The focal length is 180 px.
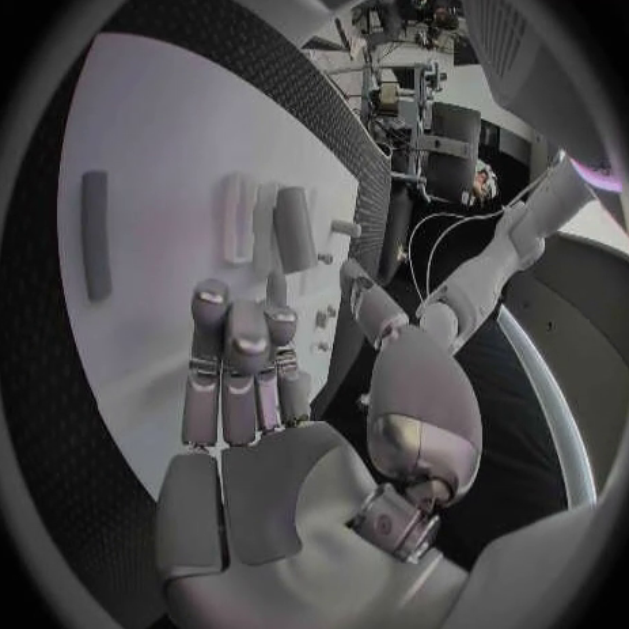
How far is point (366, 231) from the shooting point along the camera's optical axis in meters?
0.419

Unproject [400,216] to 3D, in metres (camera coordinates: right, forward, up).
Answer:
(0.623, 1.175, 0.574)

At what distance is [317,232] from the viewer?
22.8 cm

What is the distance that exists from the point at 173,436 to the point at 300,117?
0.914ft

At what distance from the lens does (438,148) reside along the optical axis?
757 millimetres

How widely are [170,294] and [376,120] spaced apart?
1.354 m

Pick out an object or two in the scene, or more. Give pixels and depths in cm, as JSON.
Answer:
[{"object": "bars", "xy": [295, 224], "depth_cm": 14.7}]

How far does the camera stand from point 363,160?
0.313m

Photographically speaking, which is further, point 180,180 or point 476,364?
point 476,364

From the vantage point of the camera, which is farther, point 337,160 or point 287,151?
point 337,160

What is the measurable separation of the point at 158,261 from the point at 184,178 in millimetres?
45

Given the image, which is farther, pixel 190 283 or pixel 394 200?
pixel 394 200

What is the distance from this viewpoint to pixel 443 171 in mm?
818

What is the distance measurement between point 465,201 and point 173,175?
131.3 cm

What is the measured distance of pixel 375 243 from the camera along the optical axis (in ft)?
1.730

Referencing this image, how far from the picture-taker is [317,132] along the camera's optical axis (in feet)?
0.596

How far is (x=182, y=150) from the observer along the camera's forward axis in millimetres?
78

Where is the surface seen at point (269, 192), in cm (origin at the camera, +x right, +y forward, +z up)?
(-3.7, 13.6, 8.1)
